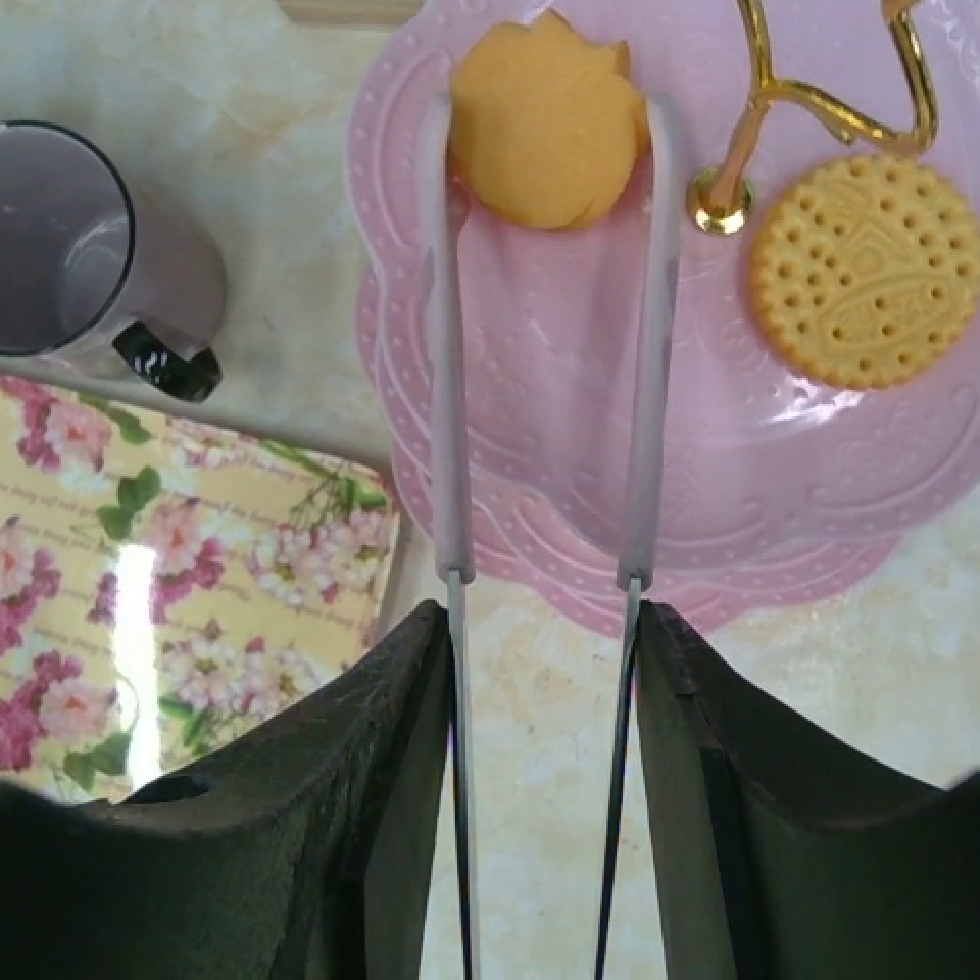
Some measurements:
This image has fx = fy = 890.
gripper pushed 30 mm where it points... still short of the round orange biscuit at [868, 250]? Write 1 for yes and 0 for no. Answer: 1
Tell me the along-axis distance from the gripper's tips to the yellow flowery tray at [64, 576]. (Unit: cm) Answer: 15.2 cm
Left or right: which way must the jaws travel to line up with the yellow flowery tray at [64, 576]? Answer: left
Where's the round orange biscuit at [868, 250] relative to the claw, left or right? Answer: right
